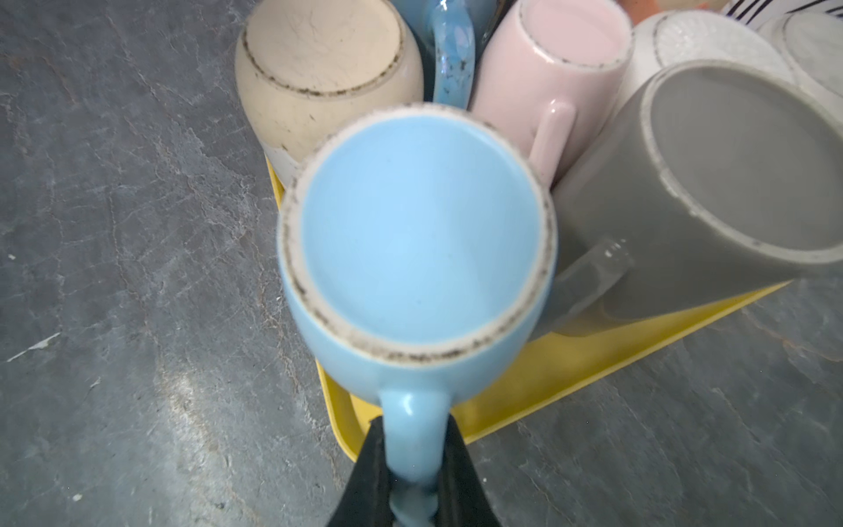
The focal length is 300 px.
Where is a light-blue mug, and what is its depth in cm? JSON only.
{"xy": [417, 220], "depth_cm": 6.1}
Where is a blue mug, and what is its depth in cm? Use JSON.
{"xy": [452, 26], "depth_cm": 13.4}
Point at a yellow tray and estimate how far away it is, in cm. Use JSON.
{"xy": [557, 365], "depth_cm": 17.8}
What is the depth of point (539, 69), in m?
0.121
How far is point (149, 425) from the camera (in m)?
0.158
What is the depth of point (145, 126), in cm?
21.7
